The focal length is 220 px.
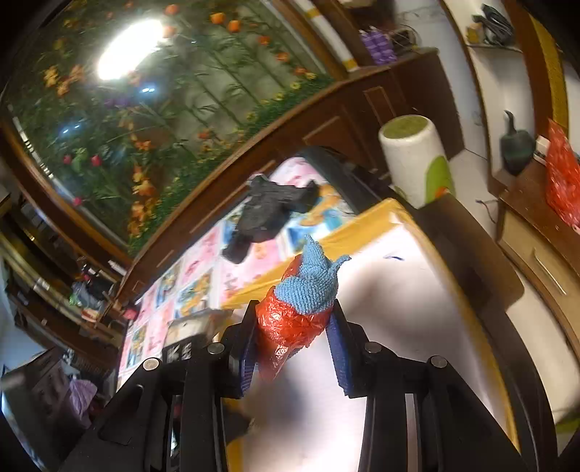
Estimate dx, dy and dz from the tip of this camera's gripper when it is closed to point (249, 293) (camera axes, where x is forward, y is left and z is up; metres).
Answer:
(0.106, 0.049, -0.009)

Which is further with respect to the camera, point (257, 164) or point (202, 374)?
point (257, 164)

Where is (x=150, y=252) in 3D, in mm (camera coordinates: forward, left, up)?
(1157, 842, -14)

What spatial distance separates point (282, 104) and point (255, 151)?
1.042 feet

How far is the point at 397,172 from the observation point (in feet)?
3.27

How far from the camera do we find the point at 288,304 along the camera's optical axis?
9.9cm

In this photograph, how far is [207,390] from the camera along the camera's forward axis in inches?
2.22

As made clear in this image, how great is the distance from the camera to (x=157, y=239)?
1137 mm

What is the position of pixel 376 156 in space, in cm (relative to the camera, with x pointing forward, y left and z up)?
(115.3, -45.1, 51.9)

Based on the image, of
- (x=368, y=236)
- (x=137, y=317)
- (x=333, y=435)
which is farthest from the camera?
(x=137, y=317)

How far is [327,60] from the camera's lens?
2.994 feet

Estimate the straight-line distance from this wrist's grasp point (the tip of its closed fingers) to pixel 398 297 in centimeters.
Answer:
8.3

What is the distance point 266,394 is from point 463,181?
1.51m

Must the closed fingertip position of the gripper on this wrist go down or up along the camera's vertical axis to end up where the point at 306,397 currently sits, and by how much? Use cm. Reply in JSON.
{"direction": "down", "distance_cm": 7.7}

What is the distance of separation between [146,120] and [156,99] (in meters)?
0.13

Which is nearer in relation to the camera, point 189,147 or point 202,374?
point 202,374

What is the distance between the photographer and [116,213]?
1.11m

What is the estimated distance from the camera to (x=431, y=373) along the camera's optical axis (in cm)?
6.1

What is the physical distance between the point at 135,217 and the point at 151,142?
46.3 cm

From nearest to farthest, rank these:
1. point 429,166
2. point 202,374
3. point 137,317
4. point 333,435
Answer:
point 202,374 < point 333,435 < point 137,317 < point 429,166

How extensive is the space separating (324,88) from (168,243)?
1.23 m

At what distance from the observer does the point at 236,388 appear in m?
0.07

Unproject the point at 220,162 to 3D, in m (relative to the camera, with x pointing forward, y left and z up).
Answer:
(1.120, 0.397, 0.468)

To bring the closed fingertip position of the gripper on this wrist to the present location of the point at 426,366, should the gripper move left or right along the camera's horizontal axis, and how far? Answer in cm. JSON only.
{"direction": "right", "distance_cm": 4.8}

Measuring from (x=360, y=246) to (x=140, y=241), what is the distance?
1.46 meters

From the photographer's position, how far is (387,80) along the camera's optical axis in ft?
2.98
